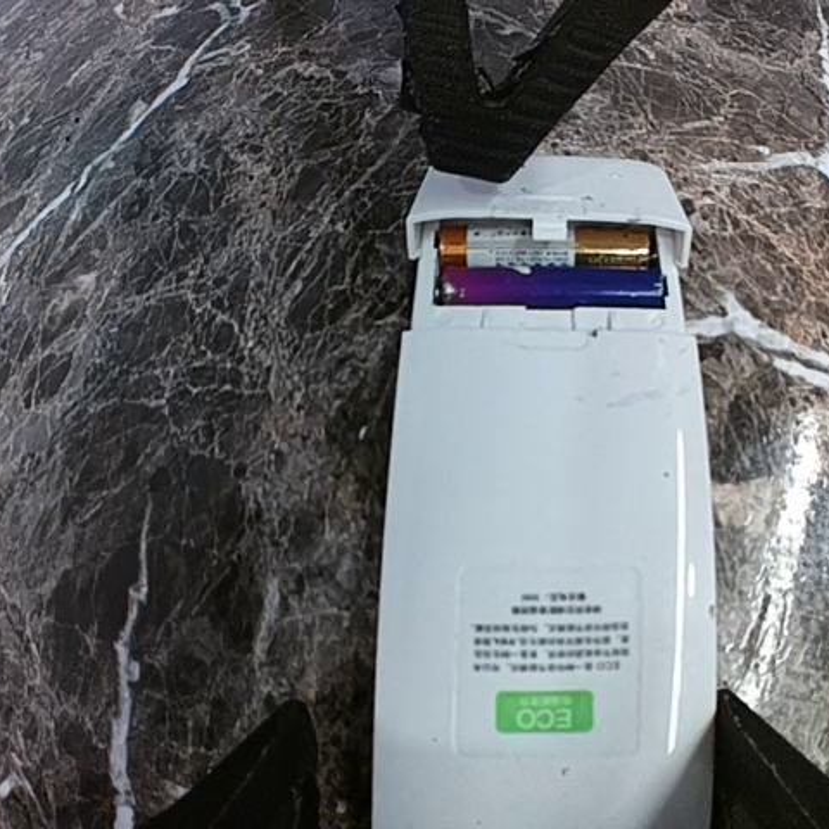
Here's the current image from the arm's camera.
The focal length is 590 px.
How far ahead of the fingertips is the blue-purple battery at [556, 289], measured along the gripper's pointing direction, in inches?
1.8

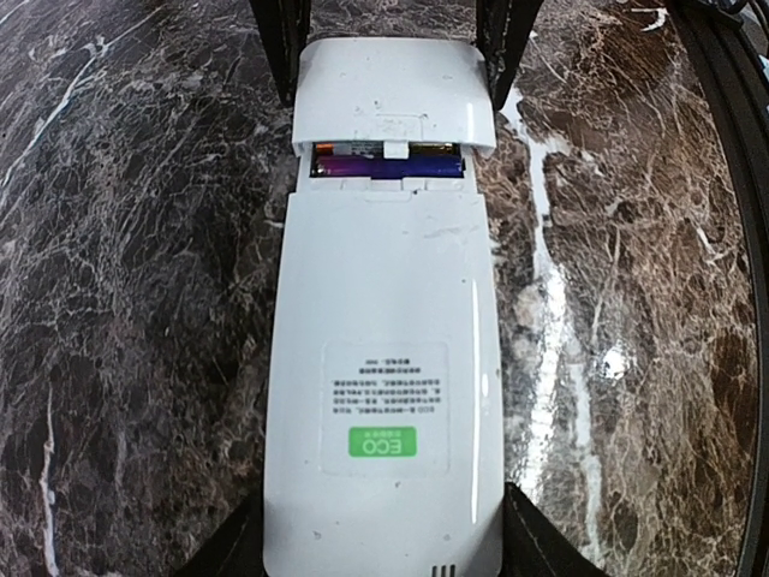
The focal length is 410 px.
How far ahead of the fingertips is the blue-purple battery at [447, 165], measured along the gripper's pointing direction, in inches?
2.2

